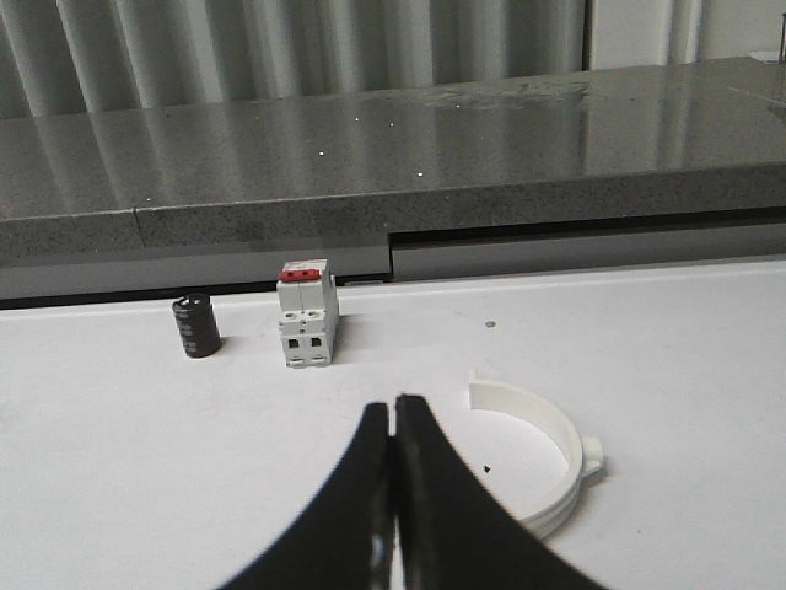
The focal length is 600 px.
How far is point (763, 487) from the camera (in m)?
0.333
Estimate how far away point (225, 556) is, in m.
0.324
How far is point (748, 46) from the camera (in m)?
1.055
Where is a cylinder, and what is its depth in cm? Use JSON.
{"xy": [194, 318], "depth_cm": 49.0}
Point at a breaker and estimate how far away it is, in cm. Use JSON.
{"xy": [307, 283], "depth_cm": 46.4}
